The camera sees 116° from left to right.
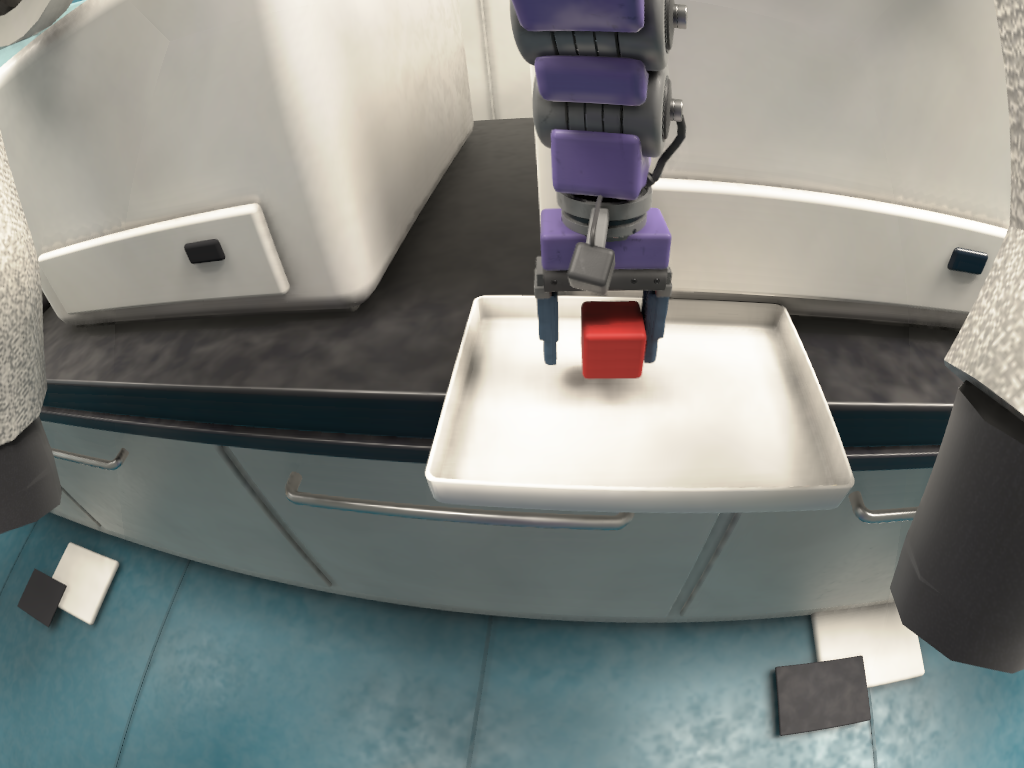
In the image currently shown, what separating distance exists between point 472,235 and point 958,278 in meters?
0.648

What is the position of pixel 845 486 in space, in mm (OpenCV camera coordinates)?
(258, 79, 328)

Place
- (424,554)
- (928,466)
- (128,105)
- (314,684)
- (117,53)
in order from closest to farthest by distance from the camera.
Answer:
(117,53) → (128,105) → (928,466) → (424,554) → (314,684)

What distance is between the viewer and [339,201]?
0.492 meters

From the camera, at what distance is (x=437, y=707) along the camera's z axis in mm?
1037

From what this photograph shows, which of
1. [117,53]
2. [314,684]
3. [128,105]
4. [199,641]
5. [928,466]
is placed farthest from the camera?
[199,641]

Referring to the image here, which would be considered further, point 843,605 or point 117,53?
point 843,605

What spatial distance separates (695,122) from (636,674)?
115.7 cm

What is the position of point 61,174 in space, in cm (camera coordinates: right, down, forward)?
(-60.6, -28.2, 44.8)

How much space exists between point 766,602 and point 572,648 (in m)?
0.480

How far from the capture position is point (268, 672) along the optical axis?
1.095 m

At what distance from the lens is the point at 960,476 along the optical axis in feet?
0.660

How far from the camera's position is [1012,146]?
16.3 centimetres

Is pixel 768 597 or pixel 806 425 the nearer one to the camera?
pixel 806 425

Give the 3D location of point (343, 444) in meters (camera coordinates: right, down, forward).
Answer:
(-0.189, 0.068, 0.545)

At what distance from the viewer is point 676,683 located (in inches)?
40.45

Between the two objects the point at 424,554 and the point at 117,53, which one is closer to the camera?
the point at 117,53

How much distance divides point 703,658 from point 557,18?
4.239 ft

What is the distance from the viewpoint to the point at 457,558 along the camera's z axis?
94.1 centimetres

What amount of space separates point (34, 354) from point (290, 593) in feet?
3.768

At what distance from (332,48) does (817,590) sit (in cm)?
130.2

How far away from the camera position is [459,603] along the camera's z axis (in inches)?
44.46

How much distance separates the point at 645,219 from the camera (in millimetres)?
346
